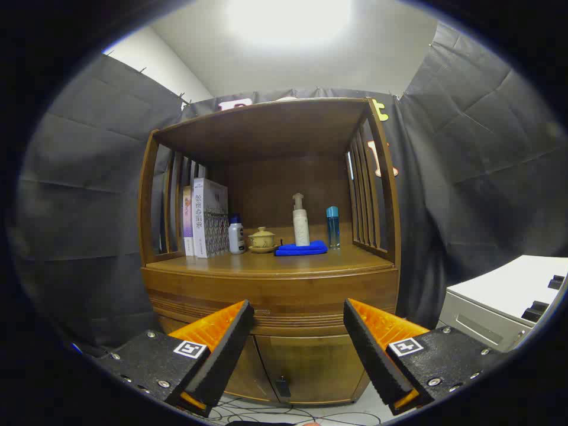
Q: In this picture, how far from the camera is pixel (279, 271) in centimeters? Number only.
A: 32.7
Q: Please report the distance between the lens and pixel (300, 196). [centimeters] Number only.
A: 60.4
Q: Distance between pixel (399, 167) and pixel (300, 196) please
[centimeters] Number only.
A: 89.9
